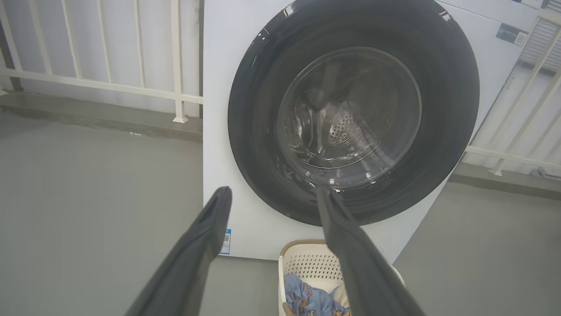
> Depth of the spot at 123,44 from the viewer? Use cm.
102.7 centimetres or so.
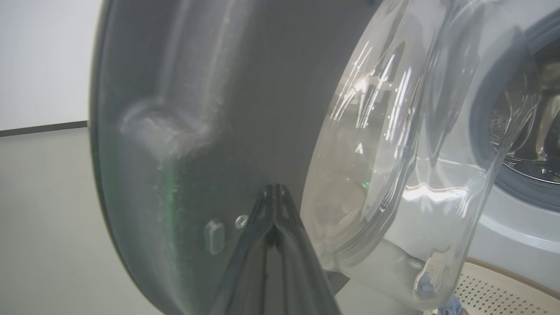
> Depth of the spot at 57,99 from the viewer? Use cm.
94.8 centimetres or so.
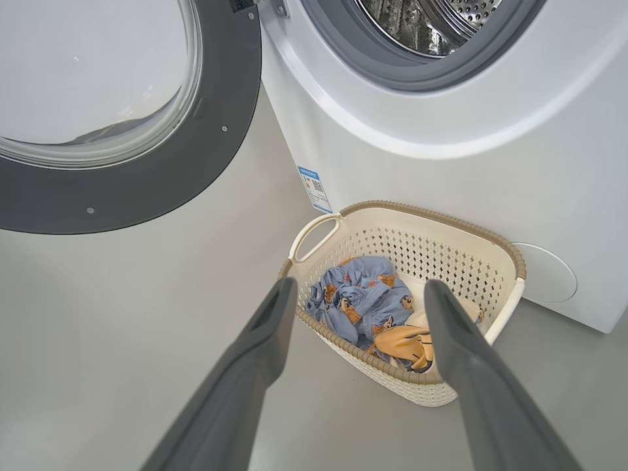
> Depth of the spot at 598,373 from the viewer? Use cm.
34.6 centimetres or so.
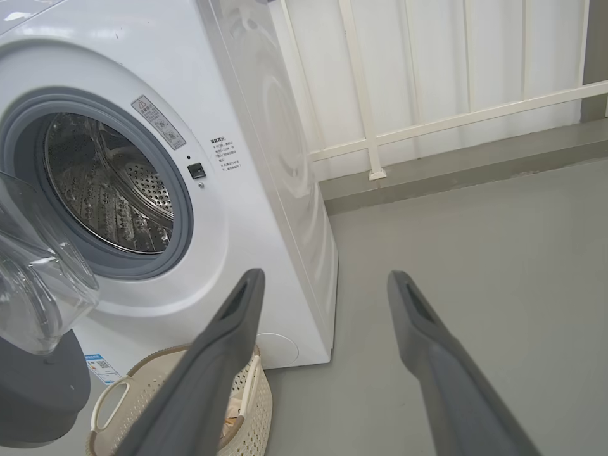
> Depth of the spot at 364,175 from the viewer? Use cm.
132.4 centimetres or so.
